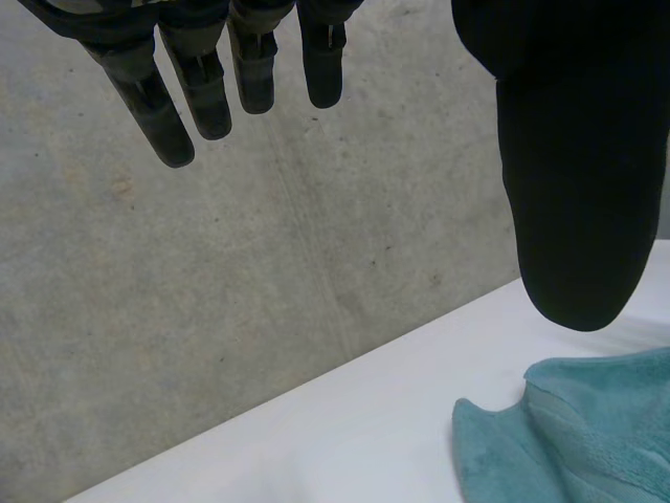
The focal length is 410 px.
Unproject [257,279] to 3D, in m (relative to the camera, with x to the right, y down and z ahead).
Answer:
(-0.132, 0.041, 0.689)

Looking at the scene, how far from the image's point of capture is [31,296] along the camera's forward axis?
1.909 ft

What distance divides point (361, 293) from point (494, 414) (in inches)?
13.48

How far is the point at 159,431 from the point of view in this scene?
2.137 feet

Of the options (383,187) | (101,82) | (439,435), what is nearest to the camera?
(439,435)

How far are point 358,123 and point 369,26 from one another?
172 millimetres

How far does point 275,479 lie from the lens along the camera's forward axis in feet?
1.645

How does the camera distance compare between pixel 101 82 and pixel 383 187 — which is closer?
pixel 101 82

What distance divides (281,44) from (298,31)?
4.0 cm

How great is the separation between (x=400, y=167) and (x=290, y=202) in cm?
22.1

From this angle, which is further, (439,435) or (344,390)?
(344,390)

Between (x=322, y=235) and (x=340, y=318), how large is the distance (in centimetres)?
15.3

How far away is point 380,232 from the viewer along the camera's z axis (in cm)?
76.0

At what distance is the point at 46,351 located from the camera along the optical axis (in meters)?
0.592

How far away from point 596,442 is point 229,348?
525 mm

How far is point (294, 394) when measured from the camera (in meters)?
0.697

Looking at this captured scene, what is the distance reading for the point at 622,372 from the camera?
44.0cm

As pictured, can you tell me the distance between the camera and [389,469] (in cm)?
46.0

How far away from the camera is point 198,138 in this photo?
64.2cm

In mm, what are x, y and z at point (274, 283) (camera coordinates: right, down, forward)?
(-104, 48, 699)

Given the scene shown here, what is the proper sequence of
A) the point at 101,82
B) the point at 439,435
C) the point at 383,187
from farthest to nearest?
1. the point at 383,187
2. the point at 101,82
3. the point at 439,435

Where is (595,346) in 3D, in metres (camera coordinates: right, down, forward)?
(0.356, 0.126, 0.561)

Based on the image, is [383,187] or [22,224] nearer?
[22,224]
